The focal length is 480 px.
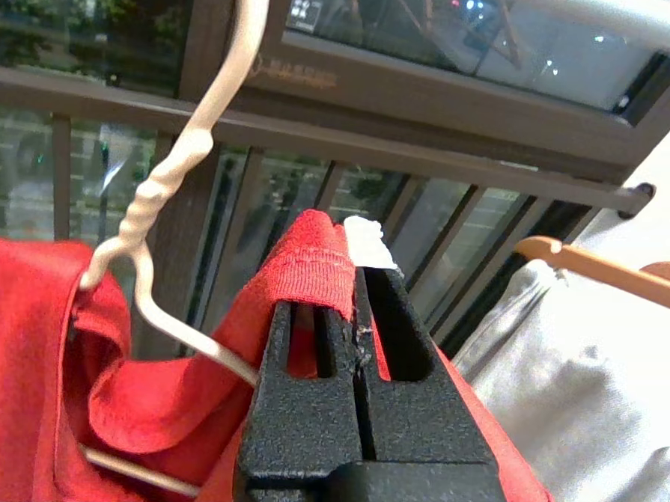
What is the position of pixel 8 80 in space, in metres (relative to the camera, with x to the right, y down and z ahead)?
(-0.381, -0.199, 0.527)

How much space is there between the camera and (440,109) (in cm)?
74.7

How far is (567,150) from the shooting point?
867mm

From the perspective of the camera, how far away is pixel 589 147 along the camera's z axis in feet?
2.866

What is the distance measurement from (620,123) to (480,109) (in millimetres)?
273

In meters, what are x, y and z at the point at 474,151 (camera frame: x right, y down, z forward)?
(0.227, -0.164, 0.819)

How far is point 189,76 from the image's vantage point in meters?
0.618

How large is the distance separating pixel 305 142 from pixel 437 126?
22.2cm

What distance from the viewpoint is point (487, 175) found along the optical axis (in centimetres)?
80.8

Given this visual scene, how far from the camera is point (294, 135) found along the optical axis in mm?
669

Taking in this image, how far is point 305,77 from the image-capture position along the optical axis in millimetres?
658

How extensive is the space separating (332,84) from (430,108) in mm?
164

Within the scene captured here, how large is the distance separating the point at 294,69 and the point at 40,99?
1.046 feet

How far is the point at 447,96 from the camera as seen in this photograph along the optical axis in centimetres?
73.6

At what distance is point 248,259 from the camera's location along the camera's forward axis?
2.812 feet

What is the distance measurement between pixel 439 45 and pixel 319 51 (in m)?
0.186

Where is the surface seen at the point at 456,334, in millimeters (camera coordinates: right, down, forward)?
(272, 192, 1130)
